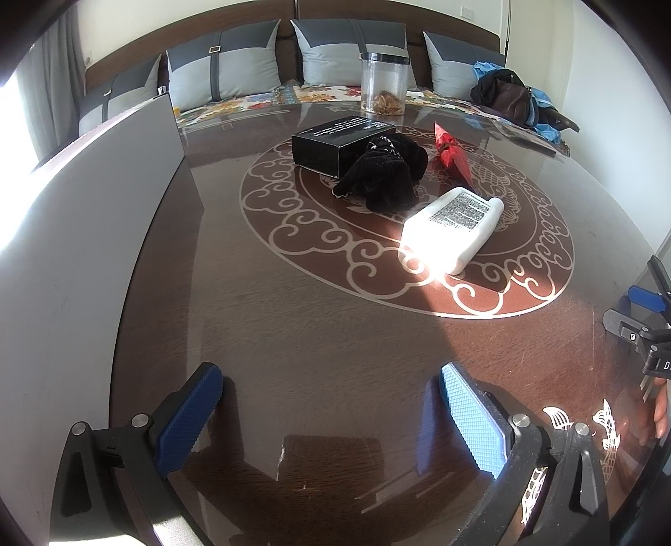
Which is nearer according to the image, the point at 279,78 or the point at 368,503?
the point at 368,503

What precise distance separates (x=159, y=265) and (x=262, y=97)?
0.980 meters

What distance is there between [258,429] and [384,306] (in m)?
0.088

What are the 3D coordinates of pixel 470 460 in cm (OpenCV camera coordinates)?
(6.4, 7.7, 8.5)

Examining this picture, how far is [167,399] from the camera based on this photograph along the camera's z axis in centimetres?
7.6

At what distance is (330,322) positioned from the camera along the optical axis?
131 millimetres

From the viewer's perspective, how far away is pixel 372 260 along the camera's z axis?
15.6 cm

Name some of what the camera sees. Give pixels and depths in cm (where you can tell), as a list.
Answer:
- bench (293, 336): 12.7 cm
- white bottle (451, 229): 15.1 cm
- black cloth (384, 174): 16.5 cm
- black box (335, 142): 19.1 cm
- clear jar (384, 82)
- red packet (453, 153): 20.3 cm

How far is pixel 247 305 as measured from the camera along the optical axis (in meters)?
0.138

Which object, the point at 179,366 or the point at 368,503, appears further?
the point at 179,366

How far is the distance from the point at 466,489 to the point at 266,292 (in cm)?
14.6

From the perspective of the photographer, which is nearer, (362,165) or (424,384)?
(424,384)

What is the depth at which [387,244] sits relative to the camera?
0.540ft

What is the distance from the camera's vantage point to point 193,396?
8.2cm

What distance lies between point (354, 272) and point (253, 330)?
6.6 centimetres

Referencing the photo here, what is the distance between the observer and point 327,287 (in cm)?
14.5

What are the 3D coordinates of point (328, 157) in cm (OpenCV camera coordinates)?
(-0.1, -11.3, 20.0)

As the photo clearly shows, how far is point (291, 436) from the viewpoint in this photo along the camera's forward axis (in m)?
0.098
